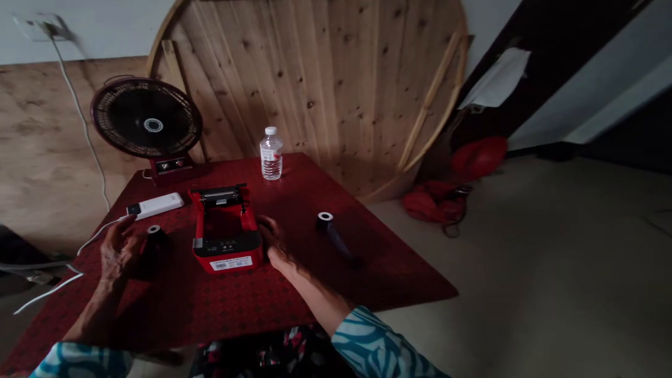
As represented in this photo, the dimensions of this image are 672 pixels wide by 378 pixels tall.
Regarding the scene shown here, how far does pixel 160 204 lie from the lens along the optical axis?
1.356 ft

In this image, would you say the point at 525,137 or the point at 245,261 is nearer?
the point at 245,261

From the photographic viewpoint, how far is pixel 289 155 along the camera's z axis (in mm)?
834

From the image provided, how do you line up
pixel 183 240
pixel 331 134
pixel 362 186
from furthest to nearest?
pixel 362 186
pixel 331 134
pixel 183 240

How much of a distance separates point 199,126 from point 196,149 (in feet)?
0.806

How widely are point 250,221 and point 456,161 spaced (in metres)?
2.182

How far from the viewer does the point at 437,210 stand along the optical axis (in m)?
1.684

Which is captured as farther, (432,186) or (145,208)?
(432,186)

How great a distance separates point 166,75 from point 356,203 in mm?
866

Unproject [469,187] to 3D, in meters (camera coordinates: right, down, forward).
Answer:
(0.802, -0.013, 1.799)

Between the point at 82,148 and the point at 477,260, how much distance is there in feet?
7.131

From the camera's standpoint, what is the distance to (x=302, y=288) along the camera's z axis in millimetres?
331

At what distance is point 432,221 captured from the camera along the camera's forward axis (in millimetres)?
1711

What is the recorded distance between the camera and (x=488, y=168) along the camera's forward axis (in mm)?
2595

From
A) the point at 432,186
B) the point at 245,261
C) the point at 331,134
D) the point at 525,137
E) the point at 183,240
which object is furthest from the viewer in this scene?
the point at 525,137

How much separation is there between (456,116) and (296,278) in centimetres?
191.2

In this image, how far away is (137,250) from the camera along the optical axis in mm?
237

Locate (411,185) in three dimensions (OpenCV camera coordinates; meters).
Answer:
(0.516, -0.041, 1.881)

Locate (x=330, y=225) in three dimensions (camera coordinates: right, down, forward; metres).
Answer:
(-0.015, 0.105, 0.471)

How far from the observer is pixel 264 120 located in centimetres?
84.6

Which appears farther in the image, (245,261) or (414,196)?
(414,196)

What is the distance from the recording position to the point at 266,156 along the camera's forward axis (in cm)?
57.1

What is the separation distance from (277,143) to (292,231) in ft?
1.098
